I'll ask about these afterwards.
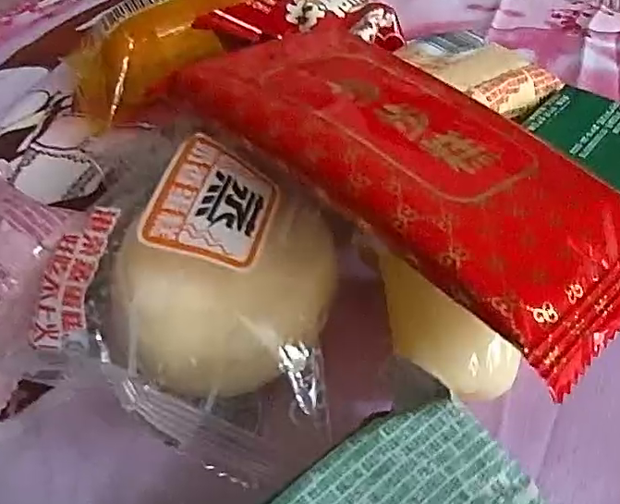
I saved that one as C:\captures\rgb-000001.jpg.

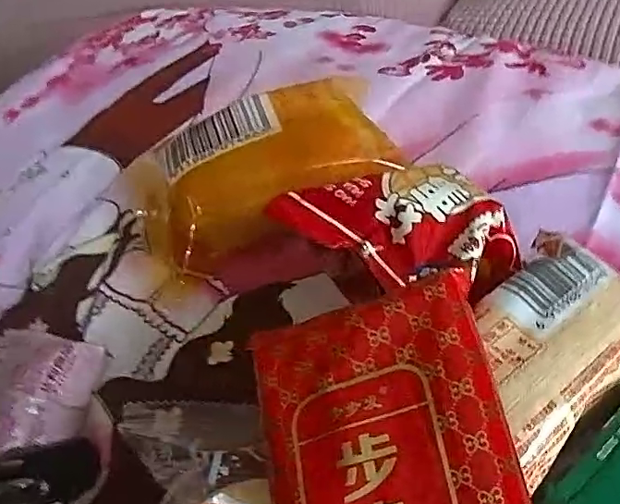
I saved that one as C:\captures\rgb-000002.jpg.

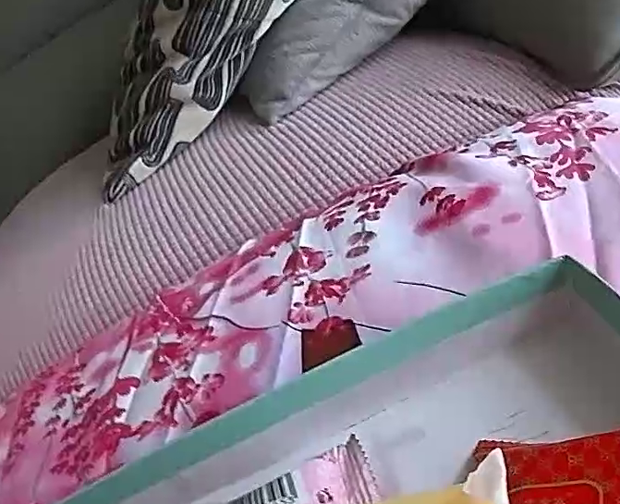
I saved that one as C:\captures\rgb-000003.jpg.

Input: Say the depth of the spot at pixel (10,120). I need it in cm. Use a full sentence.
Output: The estimated depth of the spot at pixel (10,120) from the camera is 87.3cm.
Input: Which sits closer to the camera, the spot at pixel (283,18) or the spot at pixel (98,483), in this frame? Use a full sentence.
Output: For the spot at pixel (283,18) versus the spot at pixel (98,483), closer to the camera is the spot at pixel (98,483).
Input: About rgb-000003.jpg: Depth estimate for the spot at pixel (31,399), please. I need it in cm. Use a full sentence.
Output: The depth of the spot at pixel (31,399) is 34.0cm.
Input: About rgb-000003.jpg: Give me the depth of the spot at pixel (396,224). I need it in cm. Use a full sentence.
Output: Along the camera's viewing axis, the spot at pixel (396,224) is 31.2cm out.
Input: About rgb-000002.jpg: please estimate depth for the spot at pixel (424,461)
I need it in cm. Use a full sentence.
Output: Relative to the camera, the spot at pixel (424,461) sits at a depth of 10.1cm.
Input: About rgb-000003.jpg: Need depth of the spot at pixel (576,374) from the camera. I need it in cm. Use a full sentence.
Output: Relative to the camera, the spot at pixel (576,374) sits at a depth of 18.5cm.
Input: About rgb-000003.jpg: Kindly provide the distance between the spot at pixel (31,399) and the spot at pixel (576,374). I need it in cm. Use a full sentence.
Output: The actual distance between the spot at pixel (31,399) and the spot at pixel (576,374) is close to 32.7cm.
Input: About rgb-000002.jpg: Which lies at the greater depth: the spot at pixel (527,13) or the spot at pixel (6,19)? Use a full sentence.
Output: Given the spot at pixel (527,13) and the spot at pixel (6,19), the farther one from the lens is the spot at pixel (6,19).
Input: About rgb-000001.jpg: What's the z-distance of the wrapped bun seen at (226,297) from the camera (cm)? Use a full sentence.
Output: The wrapped bun seen at (226,297) appears at a camera distance of 11.4cm.
